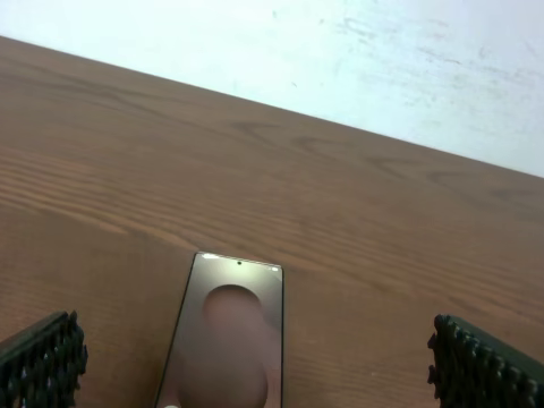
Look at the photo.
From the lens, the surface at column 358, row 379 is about 26.7cm away.
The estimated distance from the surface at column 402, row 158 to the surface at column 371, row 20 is 20.7cm.
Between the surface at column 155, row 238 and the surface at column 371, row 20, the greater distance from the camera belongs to the surface at column 371, row 20.
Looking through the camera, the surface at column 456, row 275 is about 38.5cm away.
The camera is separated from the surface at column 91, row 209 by 32.8cm.
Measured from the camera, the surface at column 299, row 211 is 40.3cm away.
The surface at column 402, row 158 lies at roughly 57.5cm from the camera.
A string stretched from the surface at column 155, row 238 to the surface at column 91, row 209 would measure 6.7cm.
